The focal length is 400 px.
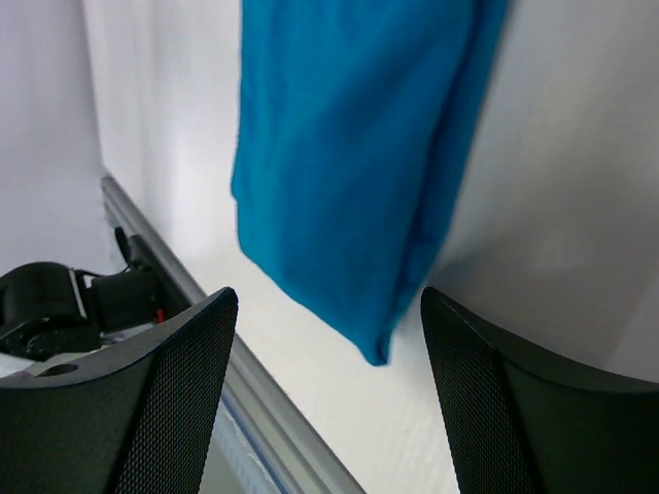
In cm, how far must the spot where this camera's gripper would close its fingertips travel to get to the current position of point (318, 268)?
2.2

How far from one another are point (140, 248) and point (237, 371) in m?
0.23

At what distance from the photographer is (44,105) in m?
0.57

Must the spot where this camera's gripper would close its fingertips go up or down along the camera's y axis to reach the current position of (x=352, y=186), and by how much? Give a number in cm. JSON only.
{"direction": "up", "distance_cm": 3.8}

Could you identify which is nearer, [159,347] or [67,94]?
[159,347]

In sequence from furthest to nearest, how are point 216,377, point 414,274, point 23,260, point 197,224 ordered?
point 23,260
point 197,224
point 414,274
point 216,377

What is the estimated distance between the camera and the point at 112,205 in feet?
2.03

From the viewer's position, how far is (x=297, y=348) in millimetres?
242

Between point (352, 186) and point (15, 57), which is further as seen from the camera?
point (15, 57)

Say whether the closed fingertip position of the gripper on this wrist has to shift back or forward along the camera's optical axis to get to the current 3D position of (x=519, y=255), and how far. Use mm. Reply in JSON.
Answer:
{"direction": "back", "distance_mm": 27}

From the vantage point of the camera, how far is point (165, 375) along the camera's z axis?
0.09m

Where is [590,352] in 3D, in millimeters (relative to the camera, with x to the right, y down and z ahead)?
(71, 30, 111)

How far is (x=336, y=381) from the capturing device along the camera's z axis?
21.5 cm

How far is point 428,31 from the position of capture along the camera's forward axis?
0.383 ft

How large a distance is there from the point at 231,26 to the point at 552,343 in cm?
23.4

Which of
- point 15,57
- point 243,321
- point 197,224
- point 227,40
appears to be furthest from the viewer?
point 15,57

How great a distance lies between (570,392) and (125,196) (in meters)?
0.62

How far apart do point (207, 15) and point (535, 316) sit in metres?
0.26

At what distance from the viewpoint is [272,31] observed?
0.16 m

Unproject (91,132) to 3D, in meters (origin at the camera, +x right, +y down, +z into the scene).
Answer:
(-0.376, -0.175, 0.618)

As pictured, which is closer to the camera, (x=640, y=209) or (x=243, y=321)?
(x=640, y=209)

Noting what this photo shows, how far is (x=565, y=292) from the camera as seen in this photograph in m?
0.11

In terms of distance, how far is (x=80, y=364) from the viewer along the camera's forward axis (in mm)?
81

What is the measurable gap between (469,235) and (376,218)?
3.3cm

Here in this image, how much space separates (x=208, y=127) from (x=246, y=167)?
3.78 inches

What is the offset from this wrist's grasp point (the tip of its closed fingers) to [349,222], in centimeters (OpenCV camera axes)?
(0.7, -2.6, 0.4)

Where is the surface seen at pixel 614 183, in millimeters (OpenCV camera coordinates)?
(69, -15, 99)
